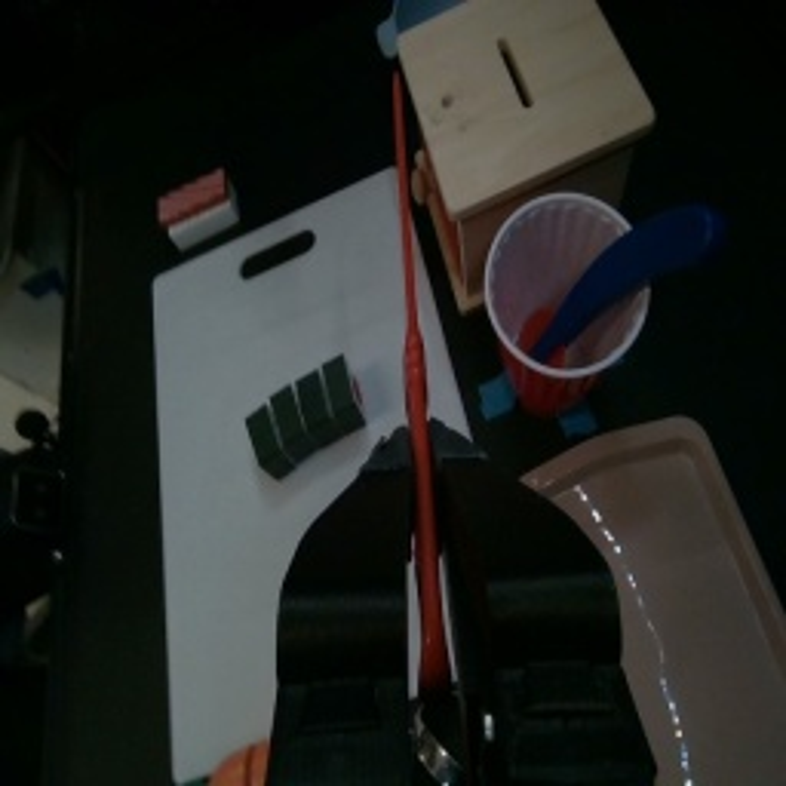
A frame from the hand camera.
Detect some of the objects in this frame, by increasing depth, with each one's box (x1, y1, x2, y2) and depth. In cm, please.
blue plastic spoon: [522, 206, 725, 365], 24.8 cm
beige plastic tray: [522, 418, 786, 786], 31.7 cm
clear plastic cup: [485, 193, 651, 418], 34.2 cm
wooden box: [399, 0, 654, 313], 35.1 cm
white cutting board: [154, 169, 470, 783], 46.7 cm
red and white sushi toy: [157, 169, 239, 252], 49.5 cm

